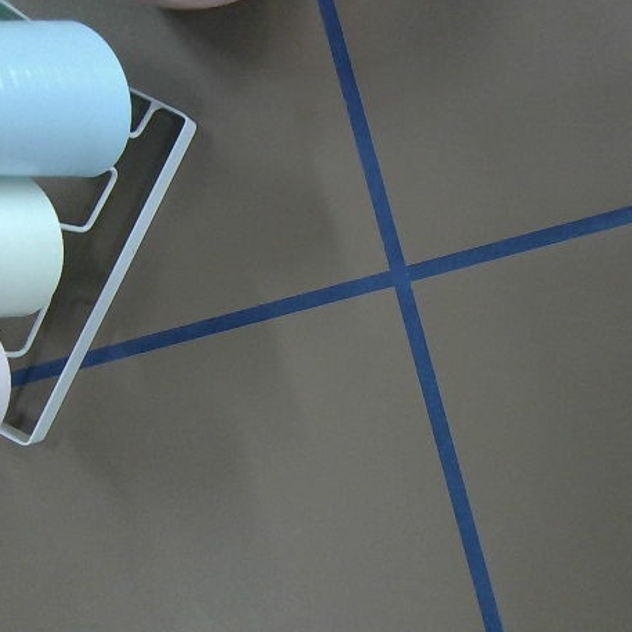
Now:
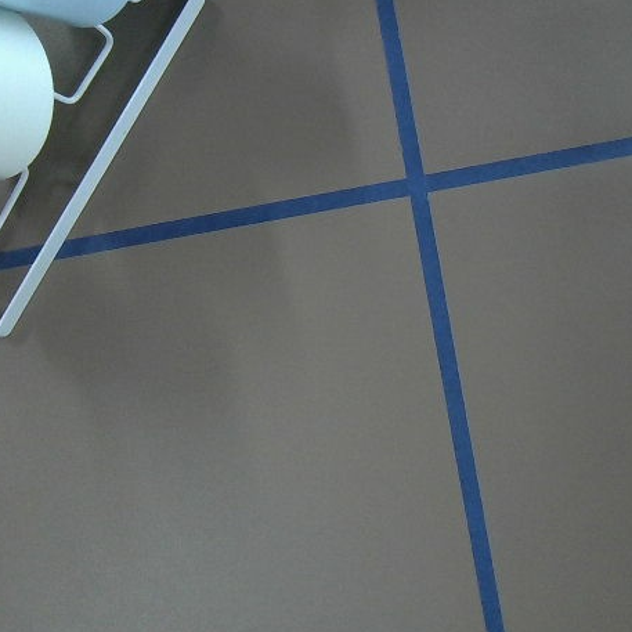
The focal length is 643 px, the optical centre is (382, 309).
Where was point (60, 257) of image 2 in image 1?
[84, 367]
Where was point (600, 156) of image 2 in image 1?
[569, 235]
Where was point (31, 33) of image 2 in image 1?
[39, 193]
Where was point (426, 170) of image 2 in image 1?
[407, 262]
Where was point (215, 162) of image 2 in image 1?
[215, 270]
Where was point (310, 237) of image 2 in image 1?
[306, 331]
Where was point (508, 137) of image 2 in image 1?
[480, 225]
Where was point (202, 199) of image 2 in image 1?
[206, 305]
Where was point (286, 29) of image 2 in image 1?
[271, 145]
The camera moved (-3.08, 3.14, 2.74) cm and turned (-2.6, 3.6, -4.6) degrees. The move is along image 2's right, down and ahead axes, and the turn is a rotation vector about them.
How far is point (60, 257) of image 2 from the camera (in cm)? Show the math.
Match in image 1: (84, 367)
Lens distortion: small
Corrected for the turn = (84, 367) rotated by (2.6, -3.6, 4.6) degrees = (31, 313)
Shift in y = 313 − 257 = 56 px
Pixels from centre = 313 − 309 = 4 px
Depth = (focal length × move down − pixels from centre × move ahead) ÷ shift = (643 × 3.14 − 4 × 2.74) ÷ 56 = (2019.02 − 10.96) ÷ 56 = 2008.06 ÷ 56 = 35.9 cm
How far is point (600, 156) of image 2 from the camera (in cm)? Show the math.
Match in image 1: (569, 235)
Lens distortion: small
Corrected for the turn = (569, 235) rotated by (2.6, -3.6, 4.6) degrees = (533, 220)
Shift in x = 533 − 600 = -67 px
Pixels from centre = 533 − 382 = 151 px
Depth = (focal length × move right − pixels from centre × move ahead) ÷ shift = (643 × (-3.08) − 151 × 2.74) ÷ (-67) = (-1980.44 − 413.74) ÷ (-67) = -2394.18 ÷ (-67) = 35.7 cm
